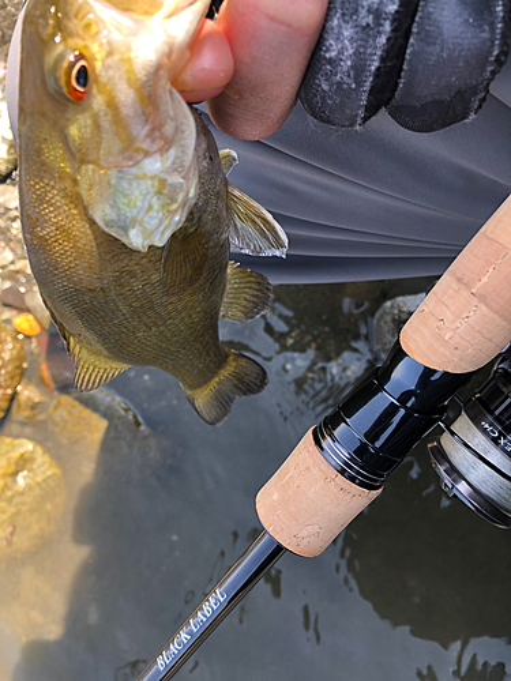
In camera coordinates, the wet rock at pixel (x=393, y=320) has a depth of 49 centimeters.
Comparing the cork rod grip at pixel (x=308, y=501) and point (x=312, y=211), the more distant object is point (x=312, y=211).
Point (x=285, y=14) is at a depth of 20 centimeters.
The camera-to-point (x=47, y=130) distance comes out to 22 centimeters.
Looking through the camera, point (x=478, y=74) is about 21 centimeters away.
